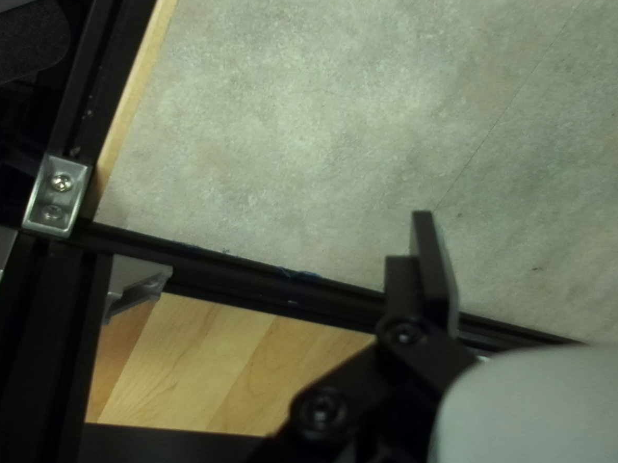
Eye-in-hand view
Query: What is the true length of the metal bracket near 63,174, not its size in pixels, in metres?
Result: I make the metal bracket near 63,174 about 0.03 m.
